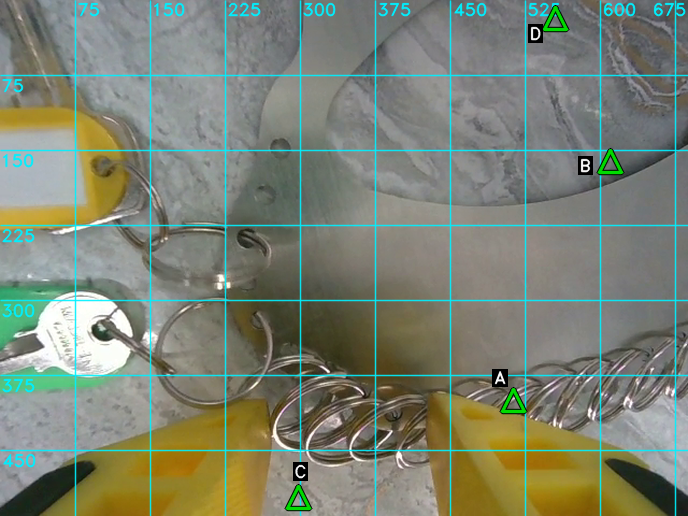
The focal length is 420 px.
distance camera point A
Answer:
Maybe 109 mm.
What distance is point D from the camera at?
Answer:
It's 90 mm away.
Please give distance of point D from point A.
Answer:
They're about 91 mm apart.
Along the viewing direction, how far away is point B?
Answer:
Looks like 99 mm.
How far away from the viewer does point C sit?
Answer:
Point C sits about 105 mm away.
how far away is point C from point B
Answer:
Roughly 112 mm.
